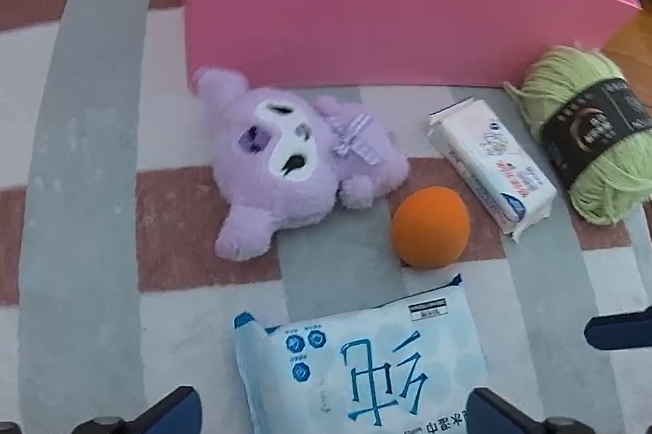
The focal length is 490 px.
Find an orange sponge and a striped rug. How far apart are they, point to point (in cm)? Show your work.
Orange sponge: at (431, 218), depth ≈ 23.6 cm
Striped rug: at (48, 283), depth ≈ 21.5 cm
Gap in the image plane ≈ 19.3 cm
Depth gap = 23.6 - 21.5 = 2.1 cm
Distance = sqrt(gap in the image plane^2 + depth gap^2) = sqrt(19.3^2 + 2.1^2) = 19.4 cm
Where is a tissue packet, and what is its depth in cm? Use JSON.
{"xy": [344, 395], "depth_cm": 20.7}
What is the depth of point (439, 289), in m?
0.239
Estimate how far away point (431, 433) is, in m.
0.214
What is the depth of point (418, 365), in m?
0.222
